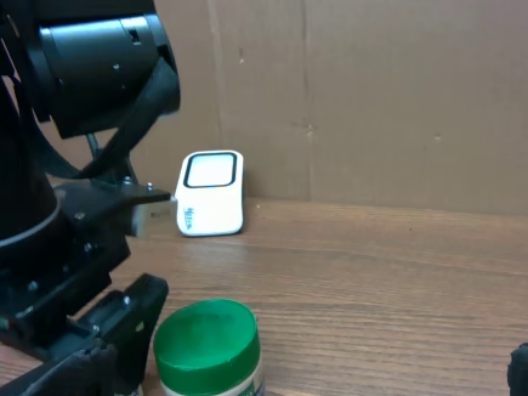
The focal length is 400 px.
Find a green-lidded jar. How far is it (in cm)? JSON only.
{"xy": [208, 340], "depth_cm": 24.7}
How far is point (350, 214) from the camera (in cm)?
60.6
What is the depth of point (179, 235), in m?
0.557
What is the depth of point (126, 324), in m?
0.203
